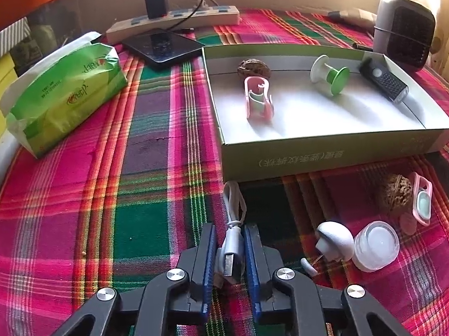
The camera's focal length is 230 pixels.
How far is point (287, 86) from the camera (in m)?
0.22
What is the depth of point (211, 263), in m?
0.09
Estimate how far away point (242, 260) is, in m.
0.11
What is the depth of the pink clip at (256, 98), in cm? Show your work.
Real size: about 2.2 cm
Edge pixels: (245, 99), (271, 97)
Size in the image = sqrt((271 - 245)^2 + (99 - 97)^2) = 26 px
Depth = focal length * real size / size in the image = 230 * 2.2 / 26 = 19.5 cm
